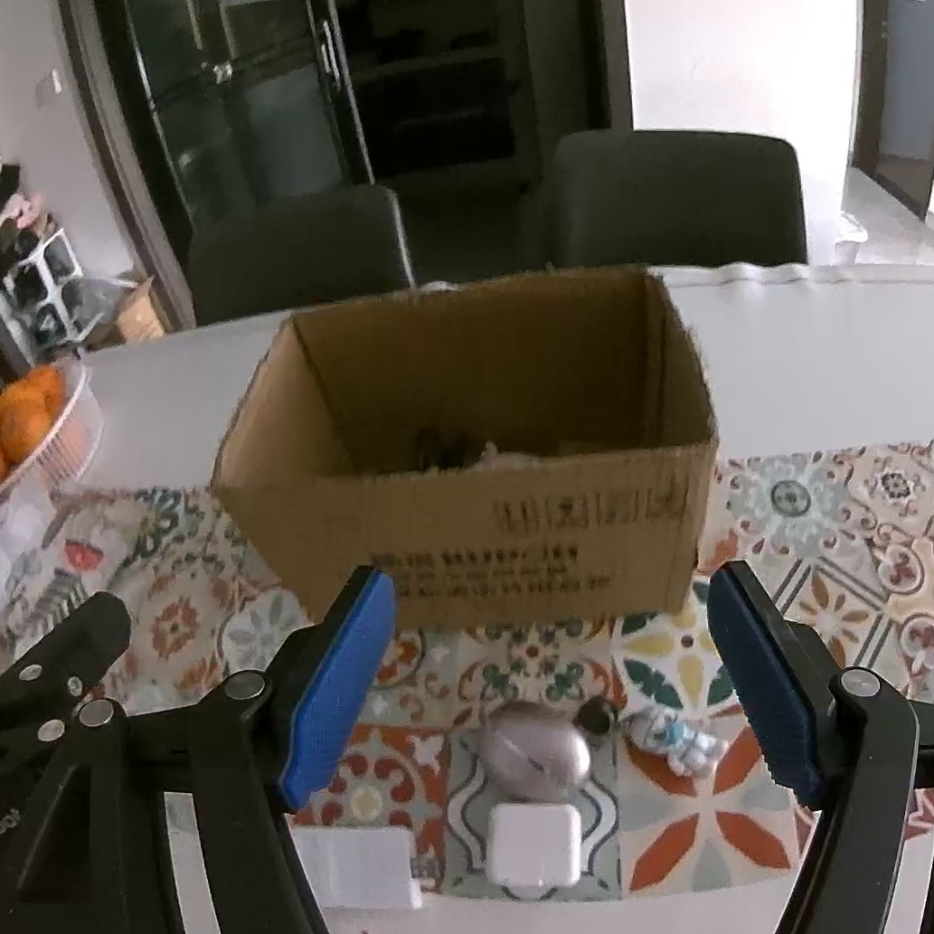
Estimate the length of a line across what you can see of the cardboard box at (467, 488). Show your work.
Real size ≈ 19.8 cm
Edge pixels: (451, 290), (478, 624)
Size in pixels = √((478 − 451)² + (624 − 290)²) = 335 px
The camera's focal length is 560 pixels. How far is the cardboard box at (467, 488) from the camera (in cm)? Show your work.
Depth = focal length × real size ÷ size in pixels = 560 × 19.8 ÷ 335 = 33.1 cm
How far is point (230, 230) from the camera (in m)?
0.663
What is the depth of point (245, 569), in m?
0.373
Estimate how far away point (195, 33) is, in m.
1.050
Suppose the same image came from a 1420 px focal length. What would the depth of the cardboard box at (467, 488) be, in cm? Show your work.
Depth = focal length × real size ÷ size in pixels = 1420 × 19.8 ÷ 335 = 83.9 cm
